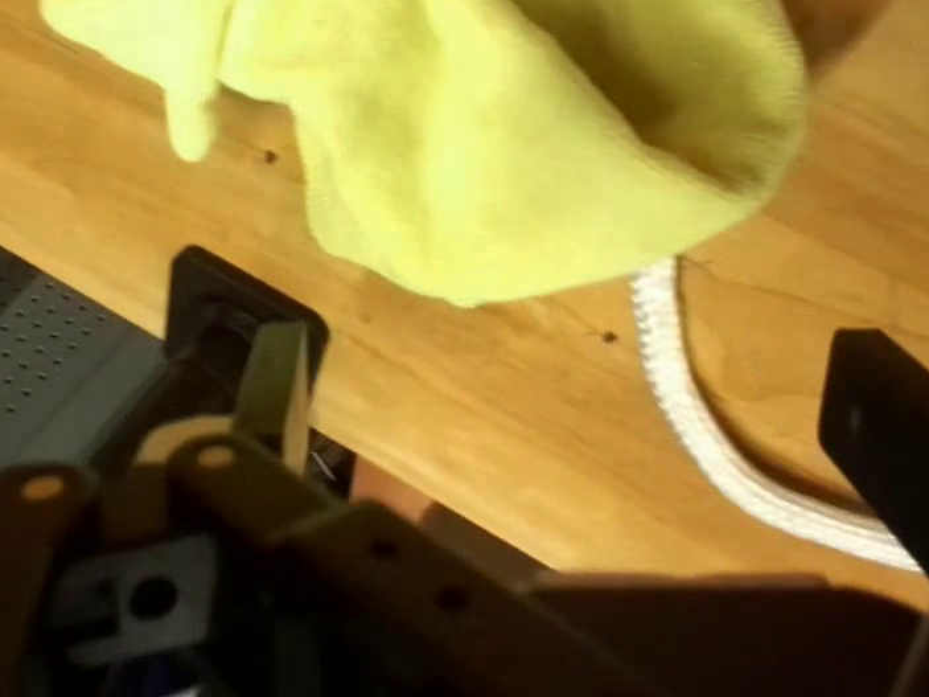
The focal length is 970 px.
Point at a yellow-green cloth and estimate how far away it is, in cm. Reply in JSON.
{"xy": [547, 110], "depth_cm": 21.1}
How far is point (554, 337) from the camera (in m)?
0.350
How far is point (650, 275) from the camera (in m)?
0.299
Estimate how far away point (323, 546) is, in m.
0.091
